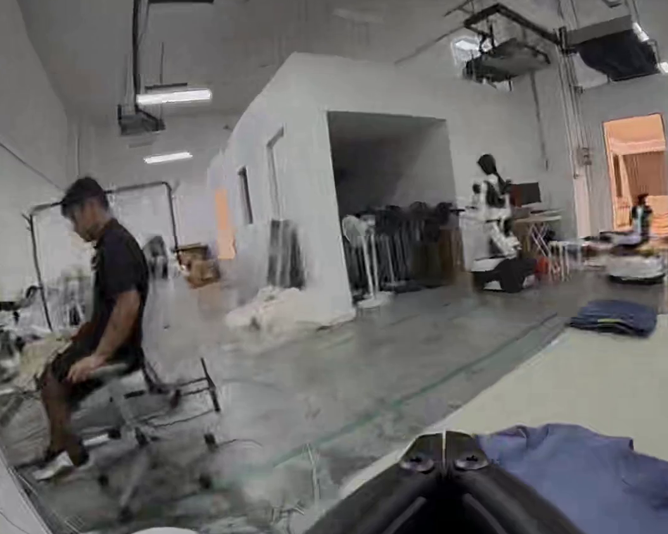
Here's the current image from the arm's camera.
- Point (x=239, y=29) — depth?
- Close to 6.07m.
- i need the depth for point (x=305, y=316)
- It's roughly 3.62m from the lens.
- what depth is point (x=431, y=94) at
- It's roughly 4.74m from the lens.
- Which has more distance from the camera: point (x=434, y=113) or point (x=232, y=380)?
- My answer is point (x=434, y=113).
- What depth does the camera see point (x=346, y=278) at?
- 4.24m or so.
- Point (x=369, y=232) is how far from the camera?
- Somewhere near 4.26m.
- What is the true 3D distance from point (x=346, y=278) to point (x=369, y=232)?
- Approximately 0.60m.
